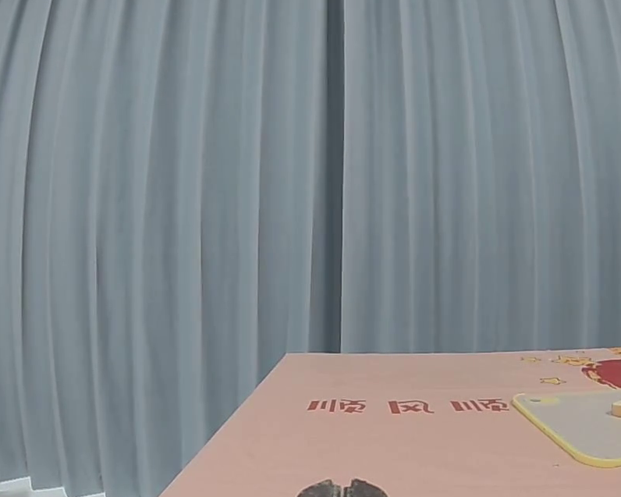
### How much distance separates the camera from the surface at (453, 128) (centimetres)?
128.7 centimetres

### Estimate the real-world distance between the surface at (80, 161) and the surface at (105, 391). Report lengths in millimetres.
846 millimetres

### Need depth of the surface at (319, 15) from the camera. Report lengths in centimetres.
131.1 centimetres

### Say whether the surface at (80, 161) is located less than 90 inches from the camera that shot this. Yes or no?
yes

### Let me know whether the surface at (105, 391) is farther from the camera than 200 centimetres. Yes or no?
no

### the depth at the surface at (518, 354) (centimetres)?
69.5 centimetres

